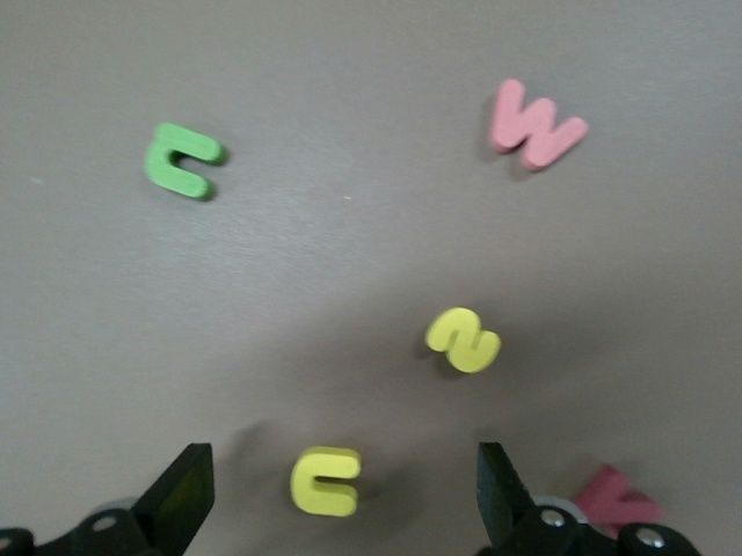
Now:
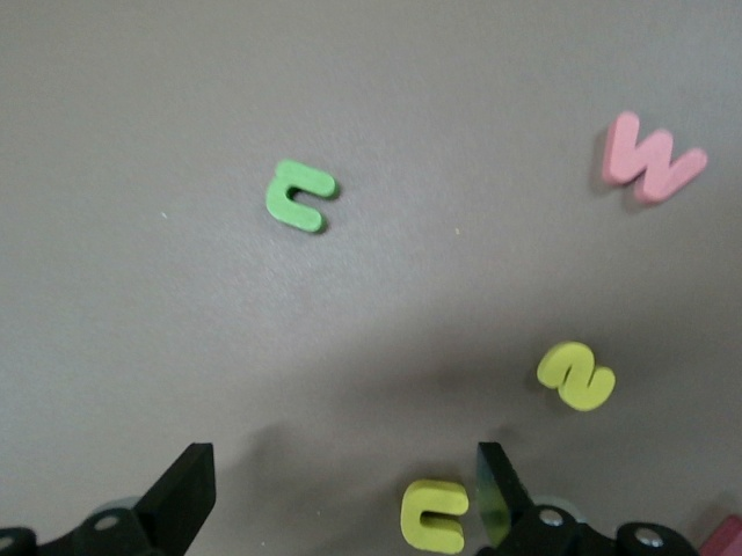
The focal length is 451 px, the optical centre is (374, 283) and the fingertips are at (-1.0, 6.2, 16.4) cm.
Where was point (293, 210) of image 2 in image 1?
[175, 175]
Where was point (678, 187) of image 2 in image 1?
[560, 153]
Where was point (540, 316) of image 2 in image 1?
[430, 283]
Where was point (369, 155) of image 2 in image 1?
[257, 120]
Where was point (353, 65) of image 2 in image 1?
[239, 25]
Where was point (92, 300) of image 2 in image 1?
out of view
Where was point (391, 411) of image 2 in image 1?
[285, 380]
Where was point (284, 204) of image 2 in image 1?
[165, 169]
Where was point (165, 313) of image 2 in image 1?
[45, 286]
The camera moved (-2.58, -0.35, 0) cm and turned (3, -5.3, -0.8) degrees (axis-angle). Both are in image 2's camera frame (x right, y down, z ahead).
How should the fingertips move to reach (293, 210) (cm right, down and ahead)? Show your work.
Match in image 1: (175, 175)
Lens distortion: small
With the camera's turn undone = (175, 175) rotated by (-3, 5.3, 0.8) degrees = (226, 201)
Parallax in x = 226 - 293 = -67 px
Pixels from centre = 226 - 374 = -148 px
Depth = (focal length * move right - pixels from centre * move ahead) / parallax = (451 * (-2.58) - (-148) * 0) / (-67) = (-1163.58 - 0) / (-67) = -1163.58 / (-67) = 17.4 cm
Right of the camera = (x - centre x) * depth / focal length = (293 - 374) * 17.4 / 451 = -3.1 cm
Down from the camera = (y - centre y) * depth / focal length = (210 - 283) * 17.4 / 451 = -2.8 cm
From the fingertips = (right, down, depth) - fingertips = (-3.1, -2.8, 17.4) - (-1.0, 6.2, 16.4) = (-2.1, -9.0, 1.0) cm
Between the fingers? no
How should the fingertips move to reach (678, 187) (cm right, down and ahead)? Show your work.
Match in image 1: (560, 153)
Lens distortion: small
With the camera's turn undone = (560, 153) rotated by (-3, 5.3, 0.8) degrees = (610, 176)
Parallax in x = 610 - 678 = -68 px
Pixels from centre = 610 - 374 = 236 px
Depth = (focal length * move right - pixels from centre * move ahead) / parallax = (451 * (-2.58) - 236 * 0) / (-68) = (-1163.58 - 0) / (-68) = -1163.58 / (-68) = 17.1 cm
Right of the camera: about 11.7 cm
Down from the camera: about -3.7 cm
From the fingertips = (right, down, depth) - fingertips = (11.7, -3.7, 17.1) - (-1.0, 6.2, 16.4) = (12.7, -9.9, 0.7) cm
Between the fingers? no
